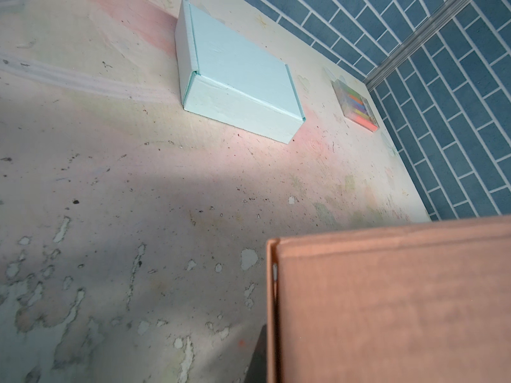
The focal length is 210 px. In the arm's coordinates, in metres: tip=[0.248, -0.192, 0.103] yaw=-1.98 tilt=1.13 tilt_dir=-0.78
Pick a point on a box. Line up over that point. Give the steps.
Box: pixel (237, 84)
Spot straight below the gripper: (275, 333)
Error right in the picture ≈ -0.014 m
Error up in the picture ≈ 0.224 m
Picture right, in the arm's axes = (cos(yaw), sin(yaw)) = (cos(-1.98), sin(-1.98)) = (-0.398, -0.917)
Picture up, in the arm's axes = (-sin(yaw), cos(yaw)) = (0.917, -0.398)
Move = error right × picture right + error up × picture up = -0.014 × (-0.398, -0.917) + 0.224 × (0.917, -0.398) = (0.211, -0.076) m
New position = tip + move = (0.248, -0.192) + (0.211, -0.076) = (0.459, -0.268) m
Length of the move = √(0.211² + (-0.076)²) = 0.224 m
Lined up to begin with (within 0.02 m)? 0.224 ≥ 0.02, so no
